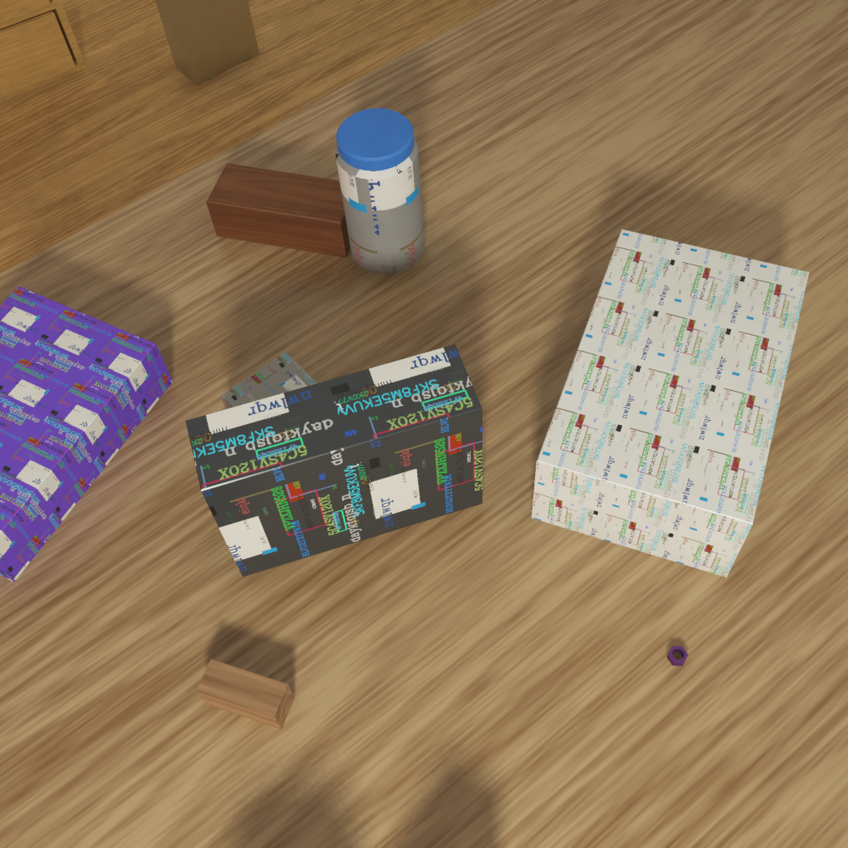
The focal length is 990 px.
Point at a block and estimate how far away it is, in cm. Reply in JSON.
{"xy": [246, 694], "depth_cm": 70.9}
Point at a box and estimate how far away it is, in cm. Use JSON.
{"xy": [342, 459], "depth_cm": 69.7}
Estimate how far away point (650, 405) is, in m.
0.754
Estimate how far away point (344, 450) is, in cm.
68.9
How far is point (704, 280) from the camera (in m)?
0.819
